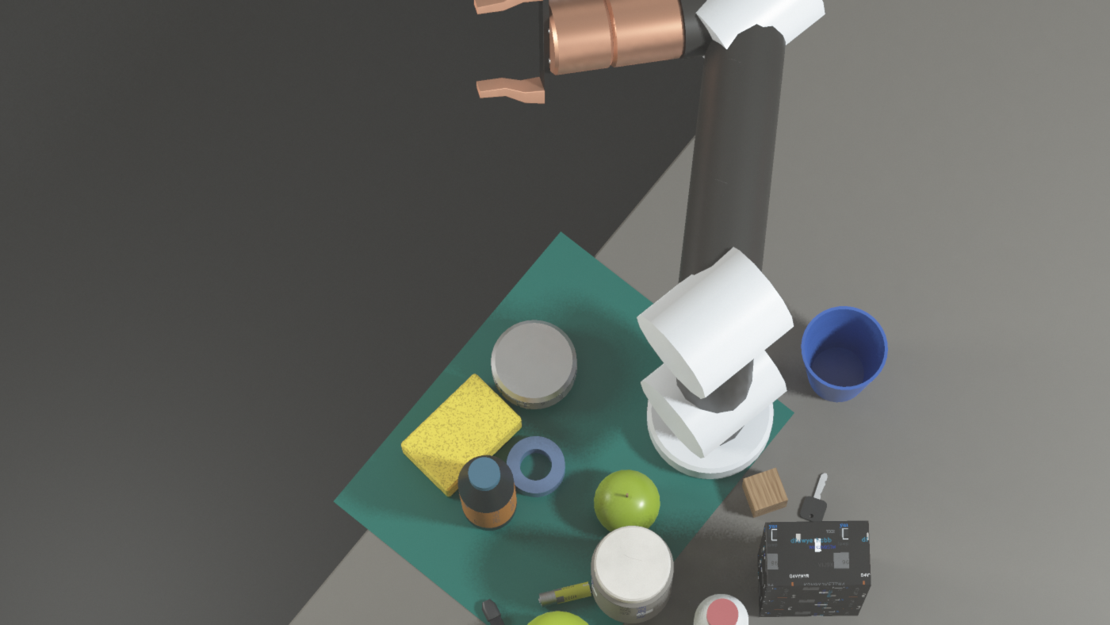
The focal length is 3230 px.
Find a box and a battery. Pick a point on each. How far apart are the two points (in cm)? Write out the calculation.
Box: at (813, 568), depth: about 300.8 cm
Battery: at (564, 594), depth: about 315.9 cm
Offset in the image plane: about 23.4 cm
Depth offset = 315.9 - 300.8 = 15.1 cm
Straight-line distance = sqrt(offset in the image plane^2 + depth offset^2) = sqrt(23.4^2 + 15.1^2) = 27.8 cm
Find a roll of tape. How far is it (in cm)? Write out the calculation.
Location: (543, 449)
Opposite edges: (527, 438), (547, 494)
Span in pixels = sqrt((547 - 527)^2 + (494 - 438)^2) = 59 px
Real span: about 5.9 cm
Depth = focal length * real span / span in pixels = 3230 * 5.9 / 59 = 323.0 cm
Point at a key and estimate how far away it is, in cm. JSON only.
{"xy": [815, 503], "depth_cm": 319.0}
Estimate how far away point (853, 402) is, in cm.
322.0
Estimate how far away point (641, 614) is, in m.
3.113
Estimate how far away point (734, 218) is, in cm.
287.9
